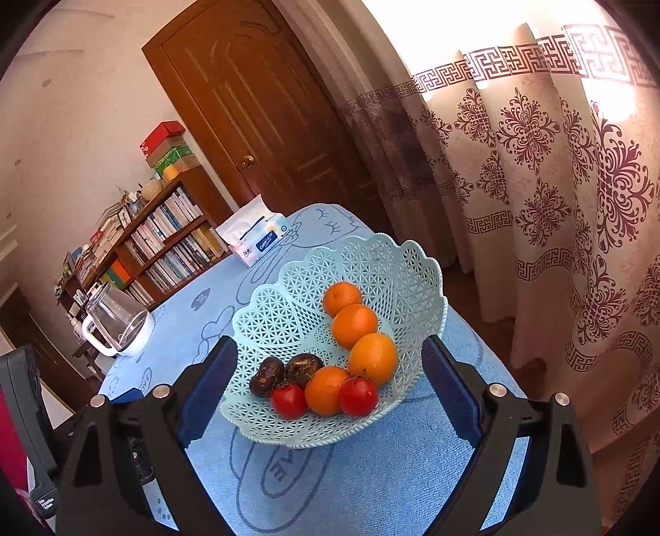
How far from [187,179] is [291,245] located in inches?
40.00

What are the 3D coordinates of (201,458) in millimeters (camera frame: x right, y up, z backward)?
(-134, -201, -191)

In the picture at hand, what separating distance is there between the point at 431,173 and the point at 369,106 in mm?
346

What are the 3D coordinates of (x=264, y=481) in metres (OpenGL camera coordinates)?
(-0.051, -0.172, -0.148)

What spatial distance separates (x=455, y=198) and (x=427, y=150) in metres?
0.206

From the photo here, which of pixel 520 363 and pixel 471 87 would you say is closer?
pixel 471 87

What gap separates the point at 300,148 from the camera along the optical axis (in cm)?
126.0

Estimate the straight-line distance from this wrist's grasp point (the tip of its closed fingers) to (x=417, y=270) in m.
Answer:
0.116

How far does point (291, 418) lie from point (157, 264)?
5.556ft

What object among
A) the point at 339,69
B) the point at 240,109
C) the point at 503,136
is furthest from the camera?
the point at 240,109

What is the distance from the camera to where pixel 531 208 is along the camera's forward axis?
32.7cm

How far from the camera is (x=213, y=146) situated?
122.7cm

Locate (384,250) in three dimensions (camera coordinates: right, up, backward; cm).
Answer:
(5.7, 2.0, -24.7)

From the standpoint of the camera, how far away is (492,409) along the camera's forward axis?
0.197 ft

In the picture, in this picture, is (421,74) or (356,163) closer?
(421,74)

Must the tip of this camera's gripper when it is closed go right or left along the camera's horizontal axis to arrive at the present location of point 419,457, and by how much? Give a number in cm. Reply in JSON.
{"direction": "right", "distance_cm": 5.7}

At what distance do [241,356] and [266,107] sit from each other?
132.7 cm

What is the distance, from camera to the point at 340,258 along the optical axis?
284mm

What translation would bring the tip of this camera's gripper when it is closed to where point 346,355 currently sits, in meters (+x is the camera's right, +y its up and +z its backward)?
(0.016, -0.042, -0.093)

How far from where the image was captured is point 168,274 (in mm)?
1479

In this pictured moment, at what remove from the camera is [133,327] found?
49.8 centimetres

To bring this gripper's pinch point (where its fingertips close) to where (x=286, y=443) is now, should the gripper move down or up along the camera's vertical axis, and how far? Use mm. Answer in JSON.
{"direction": "down", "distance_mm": 69}

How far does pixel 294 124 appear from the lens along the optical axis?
1.188m

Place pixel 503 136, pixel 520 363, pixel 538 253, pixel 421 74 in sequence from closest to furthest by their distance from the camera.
pixel 503 136, pixel 538 253, pixel 421 74, pixel 520 363

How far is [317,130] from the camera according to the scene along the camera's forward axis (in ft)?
3.960

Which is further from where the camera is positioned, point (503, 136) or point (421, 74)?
point (421, 74)

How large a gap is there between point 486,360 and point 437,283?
0.072m
